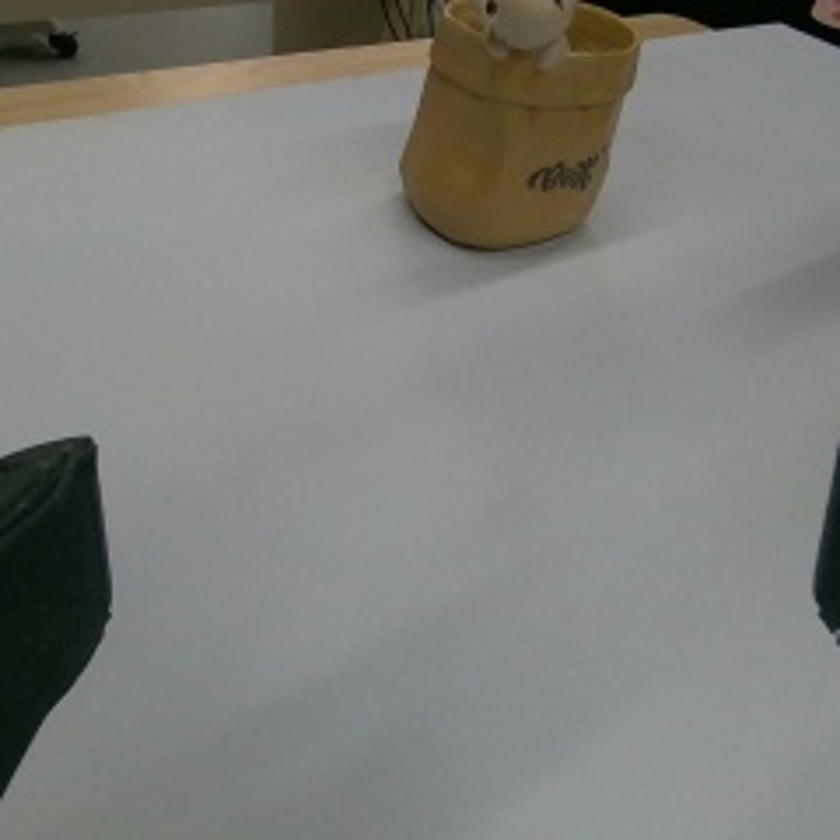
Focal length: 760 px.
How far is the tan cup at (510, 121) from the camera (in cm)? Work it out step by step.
Actual span ≈ 7.6 cm
Endpoints: (421, 98), (610, 148)
Apparent span = √((610 − 421)² + (148 − 98)²) = 196 px
Distance from the camera = focal length × actual span / apparent span = 760 × 7.6 / 196 = 29.5 cm
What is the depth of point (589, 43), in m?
0.307
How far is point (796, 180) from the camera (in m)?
0.391
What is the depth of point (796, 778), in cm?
16.5
